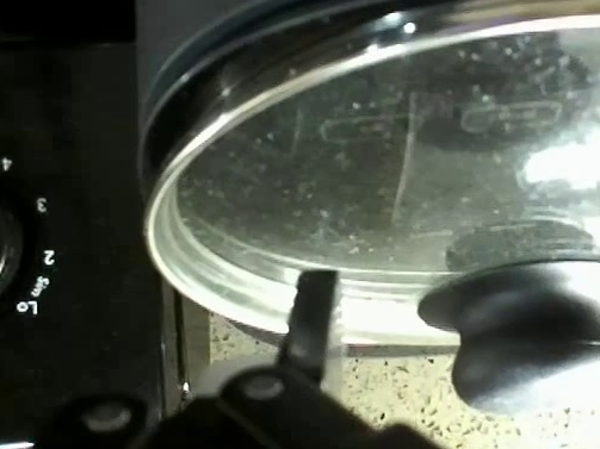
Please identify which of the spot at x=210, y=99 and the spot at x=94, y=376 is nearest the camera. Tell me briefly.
Pretty sure it's the spot at x=210, y=99.
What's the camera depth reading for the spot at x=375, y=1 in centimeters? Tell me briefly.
About 16.3 centimeters.
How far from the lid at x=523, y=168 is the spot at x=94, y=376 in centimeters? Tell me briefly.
It comes to 17.4 centimeters.
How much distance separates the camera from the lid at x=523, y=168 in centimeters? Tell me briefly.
Estimated at 19.9 centimeters.
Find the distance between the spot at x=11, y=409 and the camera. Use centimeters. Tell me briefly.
Maybe 30.7 centimeters.
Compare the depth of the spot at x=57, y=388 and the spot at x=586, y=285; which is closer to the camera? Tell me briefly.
That's the spot at x=586, y=285.
